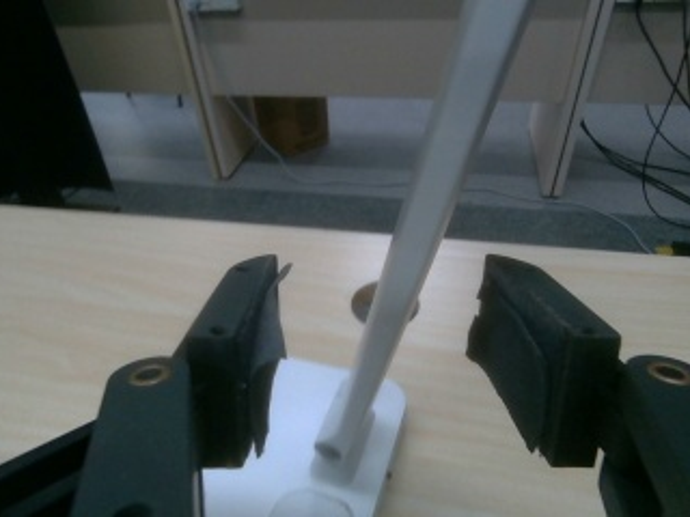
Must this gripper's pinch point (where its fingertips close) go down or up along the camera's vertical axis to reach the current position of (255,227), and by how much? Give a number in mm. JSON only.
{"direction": "up", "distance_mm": 36}

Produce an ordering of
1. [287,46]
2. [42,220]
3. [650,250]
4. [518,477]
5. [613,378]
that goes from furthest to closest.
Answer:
1. [287,46]
2. [650,250]
3. [42,220]
4. [518,477]
5. [613,378]

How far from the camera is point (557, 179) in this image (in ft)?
5.07

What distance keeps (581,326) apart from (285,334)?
0.28 meters

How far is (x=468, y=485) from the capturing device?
0.24 metres

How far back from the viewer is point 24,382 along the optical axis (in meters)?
0.31

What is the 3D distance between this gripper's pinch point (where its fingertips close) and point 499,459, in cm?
19.0

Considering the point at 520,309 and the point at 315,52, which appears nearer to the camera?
the point at 520,309

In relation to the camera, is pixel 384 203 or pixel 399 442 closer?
pixel 399 442

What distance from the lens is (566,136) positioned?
145.5cm

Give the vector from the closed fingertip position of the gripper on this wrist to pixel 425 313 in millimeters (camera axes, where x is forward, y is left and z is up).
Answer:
(227, -51, -33)

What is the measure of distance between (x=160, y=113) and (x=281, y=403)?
2.39 m

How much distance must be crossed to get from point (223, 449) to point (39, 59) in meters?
1.45

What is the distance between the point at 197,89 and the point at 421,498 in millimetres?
1575

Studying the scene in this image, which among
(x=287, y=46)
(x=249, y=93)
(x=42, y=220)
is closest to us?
(x=42, y=220)

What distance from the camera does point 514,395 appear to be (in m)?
0.08

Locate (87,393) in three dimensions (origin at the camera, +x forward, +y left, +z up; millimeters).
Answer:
(300, 167, -88)

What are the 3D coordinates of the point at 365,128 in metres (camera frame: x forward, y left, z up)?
(2.078, -0.090, 0.577)

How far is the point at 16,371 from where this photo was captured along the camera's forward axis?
0.32m

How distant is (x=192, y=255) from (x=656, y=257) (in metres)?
0.38

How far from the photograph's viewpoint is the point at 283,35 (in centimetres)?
141.4

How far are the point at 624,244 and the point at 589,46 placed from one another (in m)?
0.56

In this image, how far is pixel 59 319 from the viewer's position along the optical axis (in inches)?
13.93

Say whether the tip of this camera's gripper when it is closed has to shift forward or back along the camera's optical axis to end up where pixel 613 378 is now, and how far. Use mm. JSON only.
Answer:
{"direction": "back", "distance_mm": 43}

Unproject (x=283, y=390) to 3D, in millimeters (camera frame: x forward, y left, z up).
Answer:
(286, 38, -81)

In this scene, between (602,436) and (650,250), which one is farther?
(650,250)

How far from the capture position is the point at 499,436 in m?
0.26
